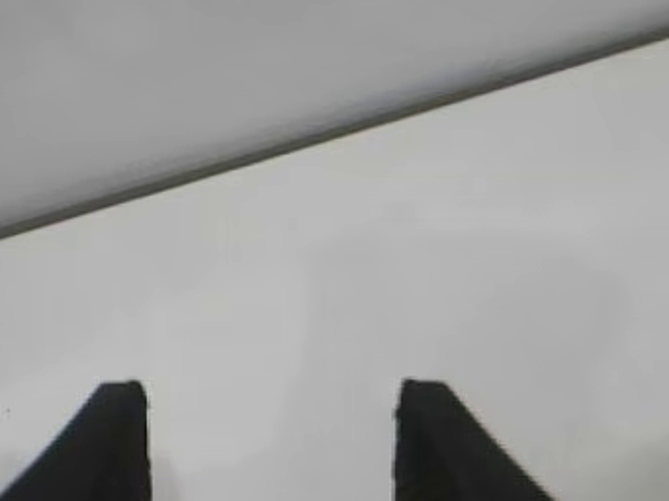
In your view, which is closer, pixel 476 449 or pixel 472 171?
pixel 476 449

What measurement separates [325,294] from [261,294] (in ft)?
0.064

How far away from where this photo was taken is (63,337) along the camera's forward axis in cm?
27.5

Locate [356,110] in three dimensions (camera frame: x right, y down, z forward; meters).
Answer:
(0.007, -0.046, 0.328)

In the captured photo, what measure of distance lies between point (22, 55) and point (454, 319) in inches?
5.85

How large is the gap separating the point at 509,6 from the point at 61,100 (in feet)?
0.457

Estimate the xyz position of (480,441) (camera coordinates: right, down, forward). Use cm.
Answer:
(1.5, 2.0, 10.6)

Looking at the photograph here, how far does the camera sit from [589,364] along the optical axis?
0.311m

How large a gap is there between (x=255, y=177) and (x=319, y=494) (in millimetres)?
96

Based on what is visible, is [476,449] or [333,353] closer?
[476,449]

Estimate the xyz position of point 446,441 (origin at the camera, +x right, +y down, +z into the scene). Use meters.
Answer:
(0.011, 0.019, 0.105)

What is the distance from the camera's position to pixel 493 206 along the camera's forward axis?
1.066 ft

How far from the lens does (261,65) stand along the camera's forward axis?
0.278m

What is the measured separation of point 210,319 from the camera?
0.944 ft

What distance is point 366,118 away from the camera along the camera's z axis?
1.104 ft

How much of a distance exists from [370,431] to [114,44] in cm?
12.8

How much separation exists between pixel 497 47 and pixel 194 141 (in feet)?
0.345

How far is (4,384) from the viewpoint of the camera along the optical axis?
0.266 metres

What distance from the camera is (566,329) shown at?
0.314 meters

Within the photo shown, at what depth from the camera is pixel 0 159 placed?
0.870 feet
